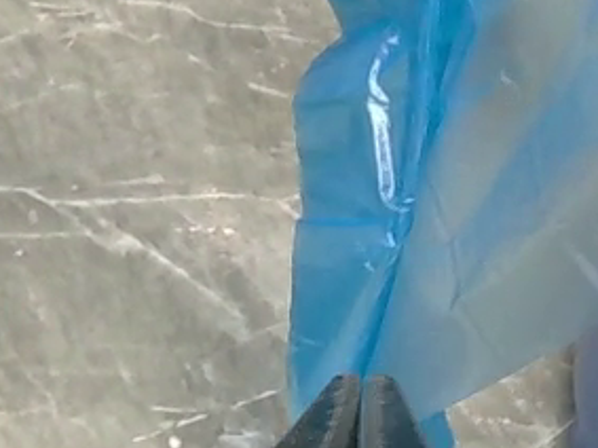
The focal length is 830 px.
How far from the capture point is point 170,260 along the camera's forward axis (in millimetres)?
496

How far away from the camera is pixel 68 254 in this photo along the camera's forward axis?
49.5 centimetres

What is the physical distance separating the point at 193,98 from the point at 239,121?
1.30 inches

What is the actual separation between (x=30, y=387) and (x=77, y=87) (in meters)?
0.190

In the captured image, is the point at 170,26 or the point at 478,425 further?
the point at 170,26

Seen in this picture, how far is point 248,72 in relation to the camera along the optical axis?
1.809ft

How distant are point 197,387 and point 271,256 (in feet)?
0.291

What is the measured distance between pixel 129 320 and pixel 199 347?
0.139 feet

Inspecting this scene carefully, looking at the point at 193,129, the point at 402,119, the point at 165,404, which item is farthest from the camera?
the point at 193,129

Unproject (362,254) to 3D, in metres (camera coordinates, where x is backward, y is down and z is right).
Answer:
(-0.165, 0.006, 0.013)

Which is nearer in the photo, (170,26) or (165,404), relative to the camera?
(165,404)

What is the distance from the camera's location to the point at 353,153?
16.4cm

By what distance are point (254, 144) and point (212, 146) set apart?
26 millimetres

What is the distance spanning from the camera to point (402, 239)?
160 millimetres

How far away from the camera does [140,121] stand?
1.748ft

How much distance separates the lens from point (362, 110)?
160 millimetres

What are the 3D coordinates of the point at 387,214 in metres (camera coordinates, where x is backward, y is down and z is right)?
(-0.160, -0.002, 0.017)

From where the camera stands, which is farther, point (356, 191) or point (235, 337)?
point (235, 337)

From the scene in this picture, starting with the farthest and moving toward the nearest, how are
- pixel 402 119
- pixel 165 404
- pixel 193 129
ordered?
pixel 193 129, pixel 165 404, pixel 402 119

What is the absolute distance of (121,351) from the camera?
0.473 metres

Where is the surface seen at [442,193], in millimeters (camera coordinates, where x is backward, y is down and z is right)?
(-159, -6, 28)

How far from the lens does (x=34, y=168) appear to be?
1.697 ft
